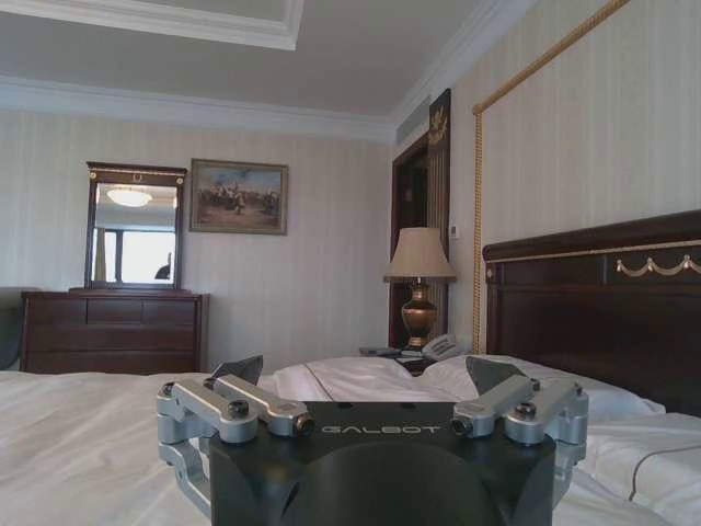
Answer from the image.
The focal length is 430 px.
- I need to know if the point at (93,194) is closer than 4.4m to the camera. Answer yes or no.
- yes
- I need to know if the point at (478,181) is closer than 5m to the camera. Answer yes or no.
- yes
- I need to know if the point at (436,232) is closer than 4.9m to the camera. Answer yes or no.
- yes
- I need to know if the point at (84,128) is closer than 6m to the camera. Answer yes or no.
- yes
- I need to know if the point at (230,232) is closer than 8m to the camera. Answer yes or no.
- yes
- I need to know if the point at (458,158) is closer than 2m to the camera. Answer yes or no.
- no
